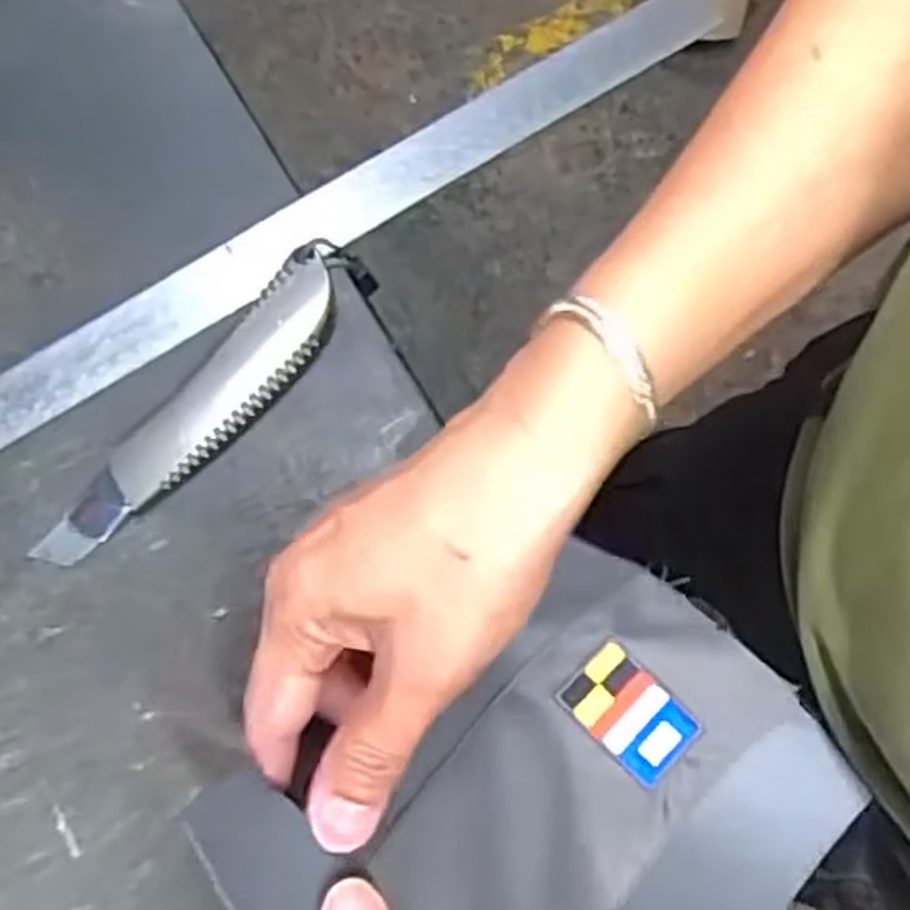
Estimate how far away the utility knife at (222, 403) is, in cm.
40.3
